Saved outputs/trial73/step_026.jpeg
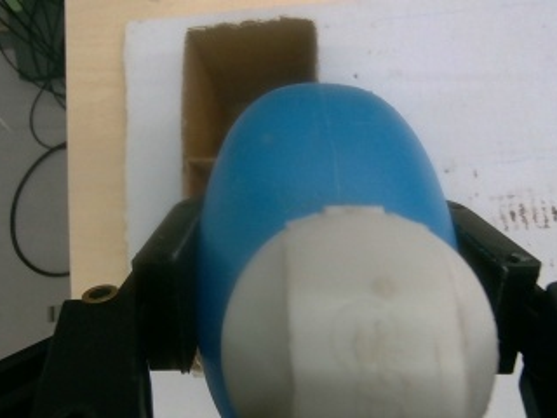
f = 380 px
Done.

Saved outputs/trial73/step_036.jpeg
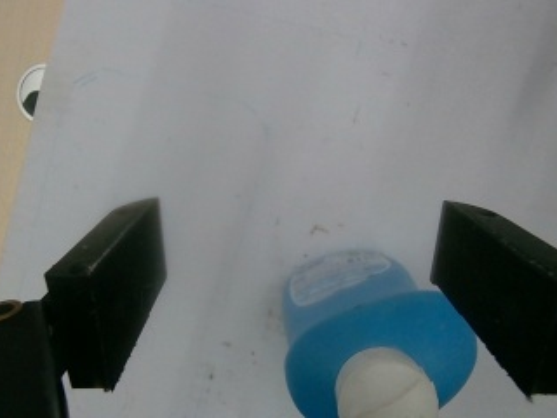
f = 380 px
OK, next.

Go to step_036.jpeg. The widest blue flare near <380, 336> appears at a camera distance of 144 mm.
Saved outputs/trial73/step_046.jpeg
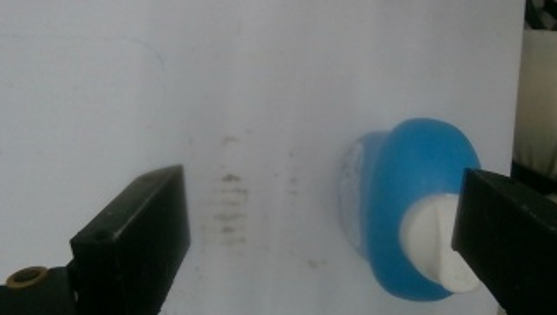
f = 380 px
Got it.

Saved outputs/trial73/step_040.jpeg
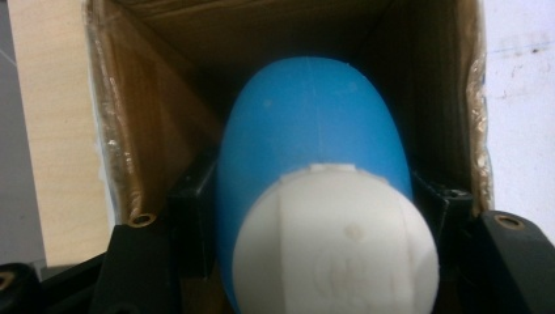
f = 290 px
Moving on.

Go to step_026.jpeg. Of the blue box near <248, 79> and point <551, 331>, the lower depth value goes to point <551, 331>.
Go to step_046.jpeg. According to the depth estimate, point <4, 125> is 344 mm from the camera.
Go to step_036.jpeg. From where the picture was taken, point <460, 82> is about 306 mm away.
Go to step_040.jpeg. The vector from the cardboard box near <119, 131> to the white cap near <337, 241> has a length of 66 mm.
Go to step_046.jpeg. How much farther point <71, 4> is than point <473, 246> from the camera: 246 mm.
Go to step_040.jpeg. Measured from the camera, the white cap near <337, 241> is 55 mm away.
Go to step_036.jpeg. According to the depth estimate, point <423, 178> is 308 mm from the camera.
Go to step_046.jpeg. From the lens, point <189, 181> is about 331 mm away.
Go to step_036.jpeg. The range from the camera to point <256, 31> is 311 mm.
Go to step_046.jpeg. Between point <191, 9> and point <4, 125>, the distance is 200 mm.
